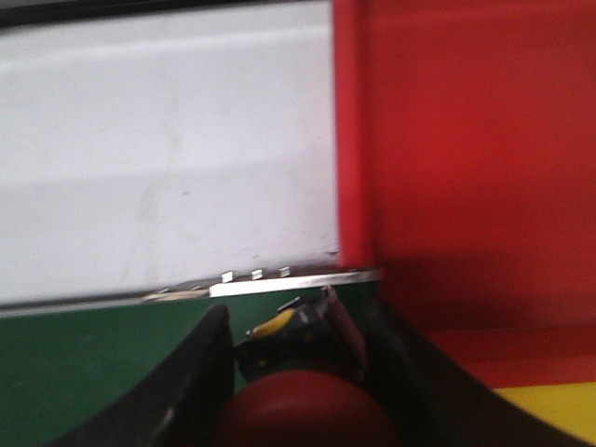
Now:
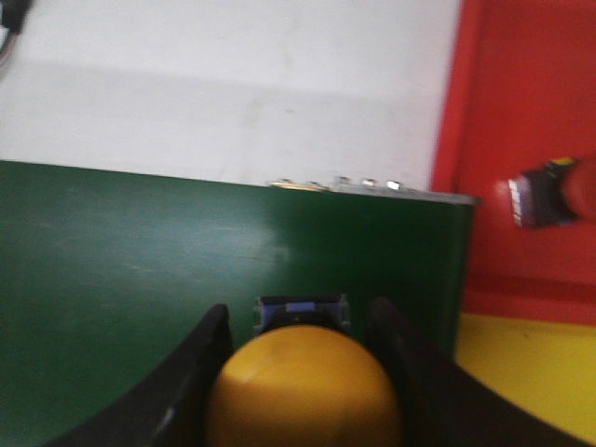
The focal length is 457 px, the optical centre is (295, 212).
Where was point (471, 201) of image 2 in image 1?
[371, 277]
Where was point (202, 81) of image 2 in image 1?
[89, 181]
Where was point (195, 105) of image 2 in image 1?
[85, 208]
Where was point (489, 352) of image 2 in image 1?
hidden
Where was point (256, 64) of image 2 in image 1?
[142, 151]
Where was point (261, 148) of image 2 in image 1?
[163, 239]
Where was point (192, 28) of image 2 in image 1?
[69, 128]
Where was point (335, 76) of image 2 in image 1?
[227, 147]
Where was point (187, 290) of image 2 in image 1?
hidden
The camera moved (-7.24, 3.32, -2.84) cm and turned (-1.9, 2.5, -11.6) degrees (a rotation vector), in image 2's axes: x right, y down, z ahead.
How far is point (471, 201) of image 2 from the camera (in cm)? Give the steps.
Match in image 1: (371, 277)
Lens distortion: small
With the camera's turn undone = (371, 277) rotated by (1.9, -2.5, 11.6) degrees = (338, 273)
Disparity in x = 338 − 471 = -133 px
Pixels from centre = 338 − 295 = 43 px
Depth = (focal length × move right − pixels from centre × move ahead) / disparity = (457 × (-7.24) − 43 × (-2.84)) / (-133) = (-3308.68 − (-122.12)) / (-133) = -3186.56 / (-133) = 24.0 cm
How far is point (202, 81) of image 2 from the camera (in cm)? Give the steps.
Match in image 1: (89, 181)
Lens distortion: small
With the camera's turn undone = (89, 181) rotated by (1.9, -2.5, 11.6) degrees = (76, 121)
Disparity in x = 76 − 202 = -126 px
Pixels from centre = 76 − 295 = -219 px
Depth = (focal length × move right − pixels from centre × move ahead) / disparity = (457 × (-7.24) − (-219) × (-2.84)) / (-126) = (-3308.68 − 621.96) / (-126) = -3930.64 / (-126) = 31.2 cm
